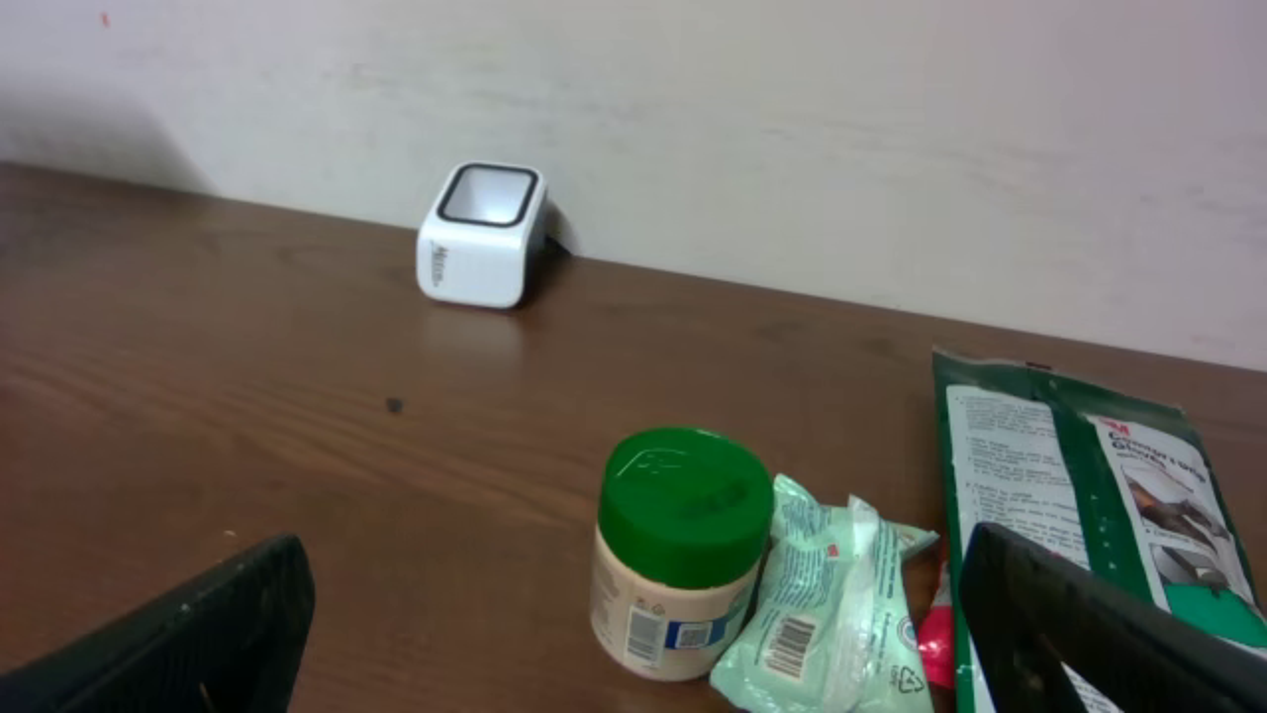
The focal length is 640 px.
(1) In a NumPy image array indexed as img[row, col] with row 0 at the top, is the row index of the green lid at (687, 494) larger than that of the small white cube scanner at (482, 234)?
Solution: Yes.
(2) When passing the small white cube scanner at (482, 234) over to the green lid at (687, 494), does the object travel rightward in the photo?
Solution: Yes.
(3) Which way would a fan aimed from the green lid at (687, 494) at the small white cube scanner at (482, 234) push the air, right or left as seen by the camera?
Solution: Left.
